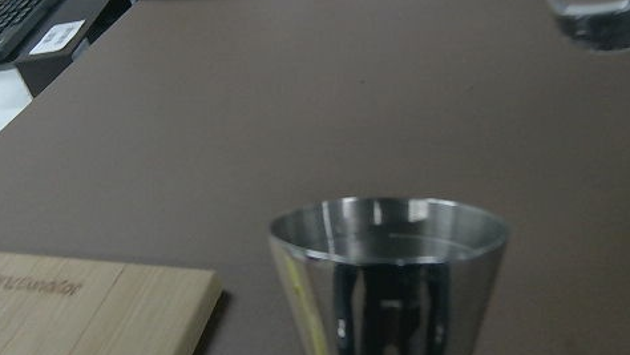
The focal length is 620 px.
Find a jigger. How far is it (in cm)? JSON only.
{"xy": [386, 275], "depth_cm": 10.7}
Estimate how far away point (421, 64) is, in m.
0.549
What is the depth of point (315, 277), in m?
0.113
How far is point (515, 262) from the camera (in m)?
0.359
